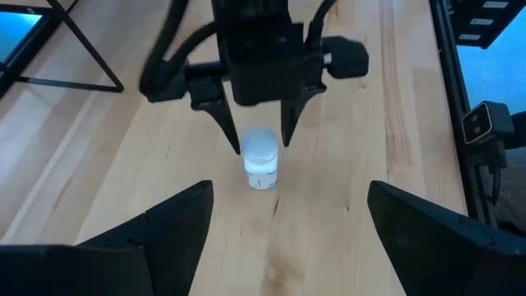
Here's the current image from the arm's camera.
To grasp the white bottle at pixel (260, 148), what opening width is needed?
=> I'd put it at 3.7 cm.
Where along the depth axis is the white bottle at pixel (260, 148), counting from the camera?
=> It's 27.9 cm away.
